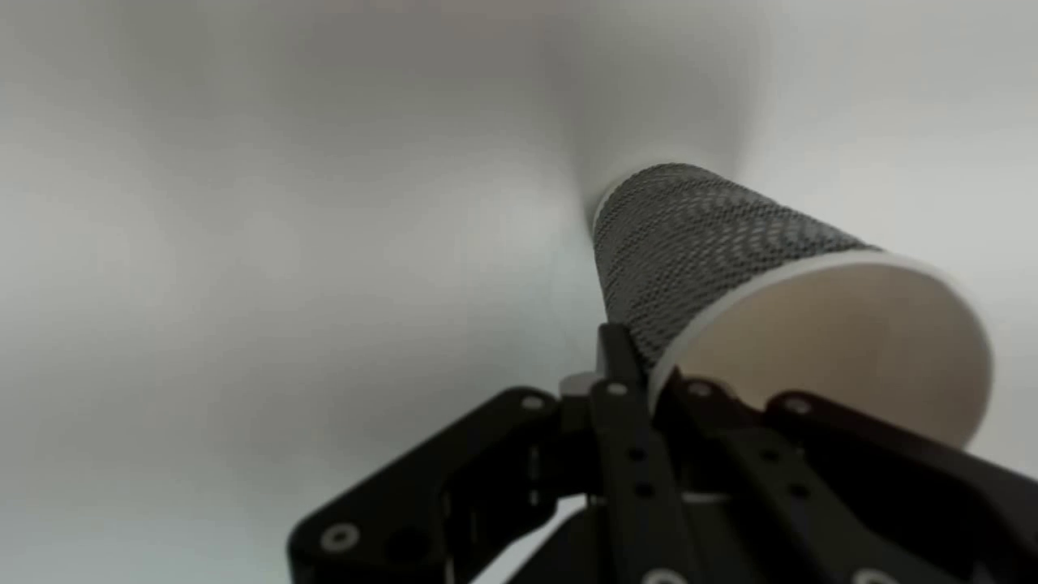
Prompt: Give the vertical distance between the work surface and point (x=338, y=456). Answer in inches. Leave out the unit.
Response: 0.0

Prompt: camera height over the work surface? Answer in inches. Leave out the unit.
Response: 9.5

